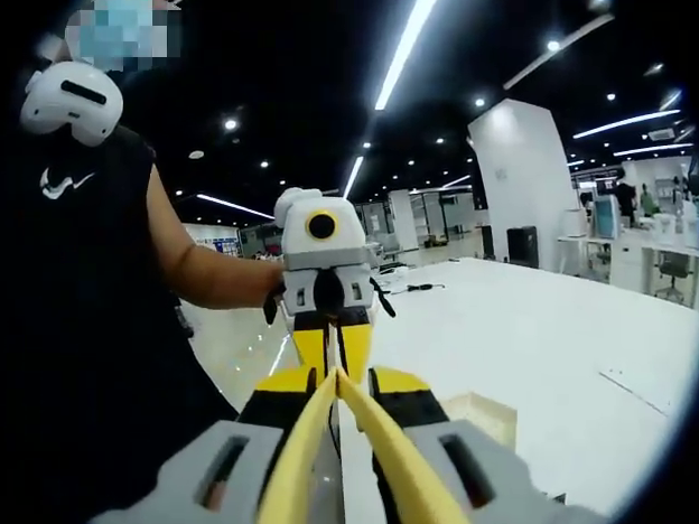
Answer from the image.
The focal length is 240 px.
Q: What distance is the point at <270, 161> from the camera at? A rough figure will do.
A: About 13 ft from the camera.
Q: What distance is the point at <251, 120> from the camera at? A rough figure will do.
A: About 8 ft from the camera.
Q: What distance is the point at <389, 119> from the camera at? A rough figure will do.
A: About 10 ft from the camera.
